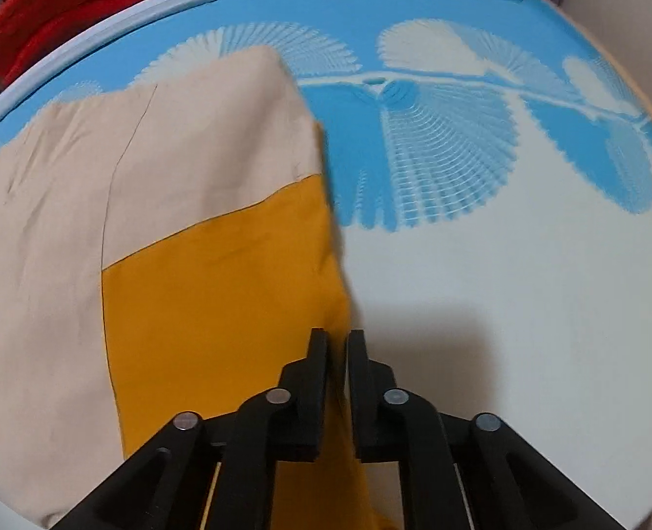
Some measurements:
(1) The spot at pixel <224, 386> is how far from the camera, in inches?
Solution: 4.9
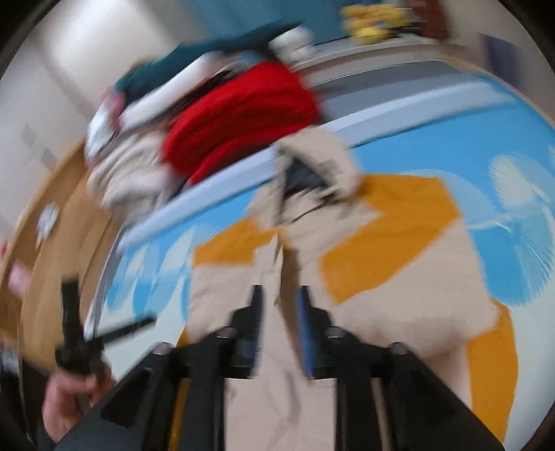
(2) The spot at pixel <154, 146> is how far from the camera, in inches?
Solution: 26.7
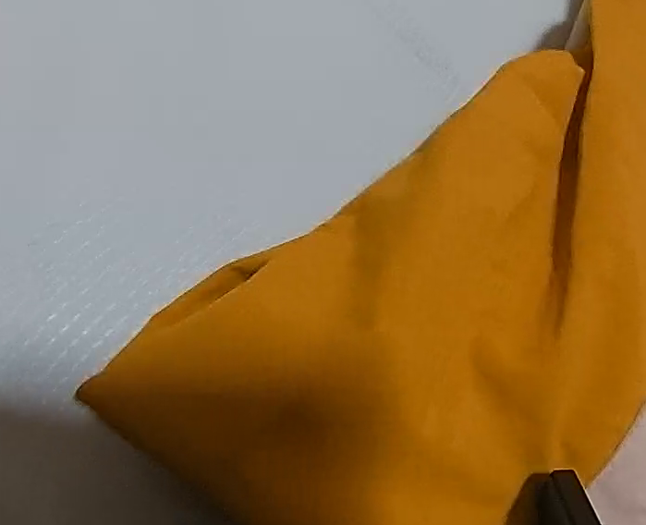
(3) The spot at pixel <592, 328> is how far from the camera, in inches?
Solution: 5.1
